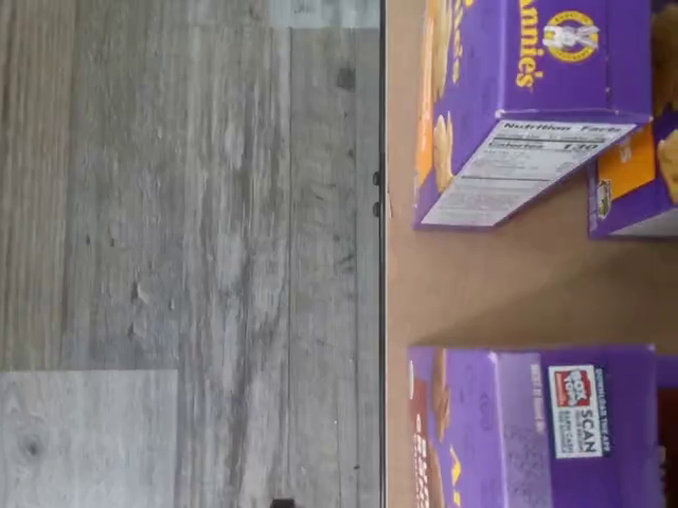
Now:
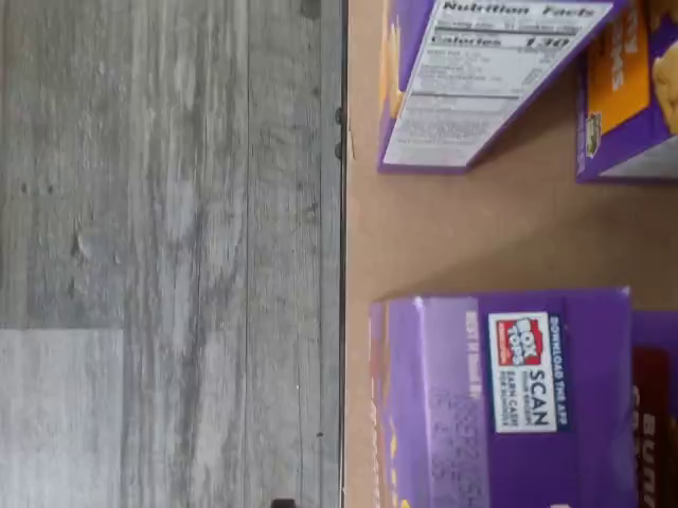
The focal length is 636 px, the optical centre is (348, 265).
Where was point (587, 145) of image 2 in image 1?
[598, 207]
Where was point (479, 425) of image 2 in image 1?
[543, 453]
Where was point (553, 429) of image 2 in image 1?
[599, 454]
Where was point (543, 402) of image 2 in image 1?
[592, 434]
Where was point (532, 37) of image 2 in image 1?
[569, 143]
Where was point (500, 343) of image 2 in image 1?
[558, 389]
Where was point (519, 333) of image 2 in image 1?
[573, 381]
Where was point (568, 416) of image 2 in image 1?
[610, 444]
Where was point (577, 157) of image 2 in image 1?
[589, 216]
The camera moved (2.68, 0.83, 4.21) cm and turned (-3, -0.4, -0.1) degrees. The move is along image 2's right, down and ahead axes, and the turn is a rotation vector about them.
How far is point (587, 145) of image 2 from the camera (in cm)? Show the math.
In image 1: (598, 207)
Lens distortion: small
Without the rotation = (598, 207) rotated by (3, 0.4, 0.1) degrees = (605, 173)
Parallax in y = 173 - 145 = 28 px
Pixels from centre = 173 - 265 = -92 px
Depth = (focal length × move down - pixels from centre × move ahead) / parallax = (636 × 0.83 - (-92) × 4.21) / 28 = (527.88 - (-387.32)) / 28 = 915.2 / 28 = 32.7 cm
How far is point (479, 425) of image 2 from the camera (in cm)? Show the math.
In image 1: (543, 453)
Lens distortion: small
Without the rotation = (543, 453) rotated by (3, 0.4, 0.1) degrees = (545, 418)
Parallax in x = 545 - 479 = 66 px
Pixels from centre = 545 - 348 = 197 px
Depth = (focal length × move right - pixels from centre × move ahead) / parallax = (636 × 2.68 - 197 × 4.21) / 66 = (1704.48 - 829.37) / 66 = 875.11 / 66 = 13.3 cm
